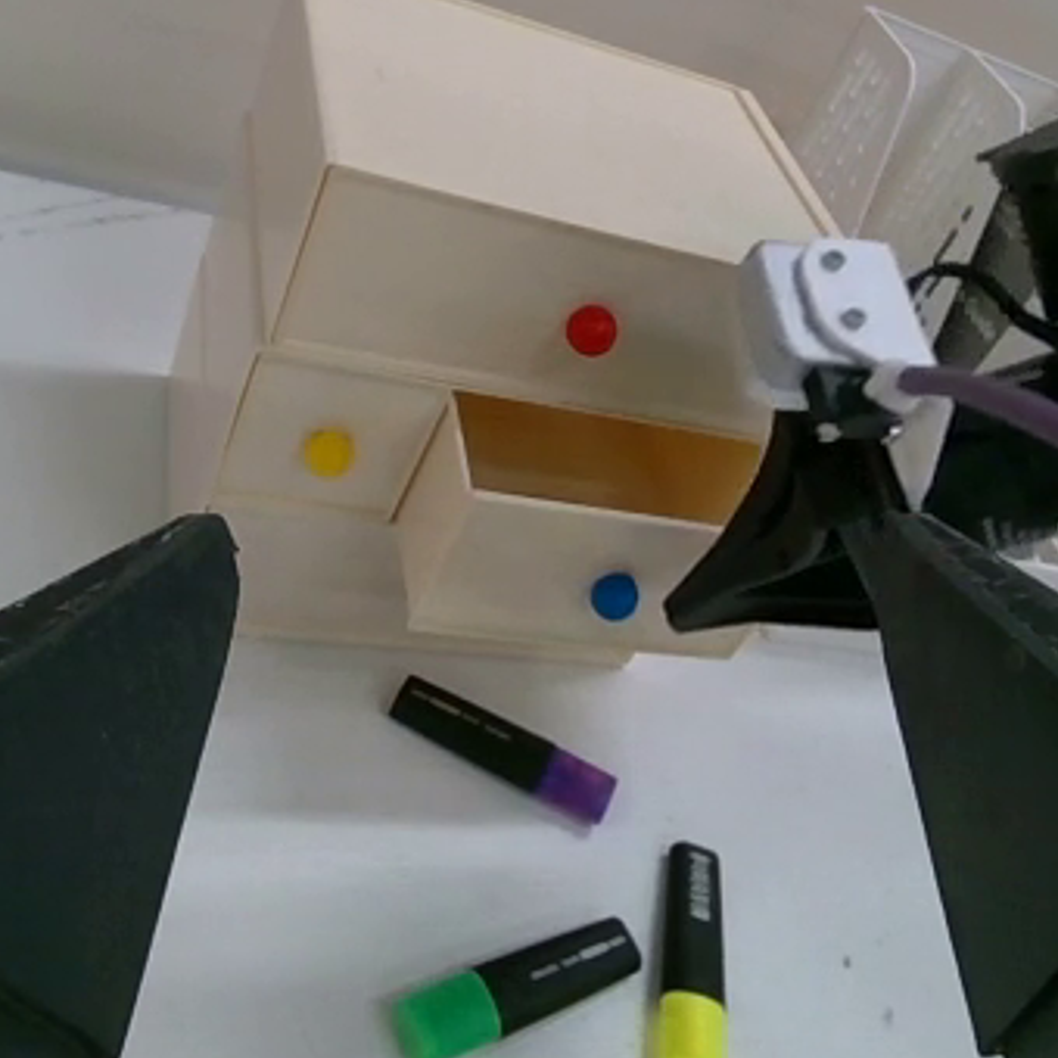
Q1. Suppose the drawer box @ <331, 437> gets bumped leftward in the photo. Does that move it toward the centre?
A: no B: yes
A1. A

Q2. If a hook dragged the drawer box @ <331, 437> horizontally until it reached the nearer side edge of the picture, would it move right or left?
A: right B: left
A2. B

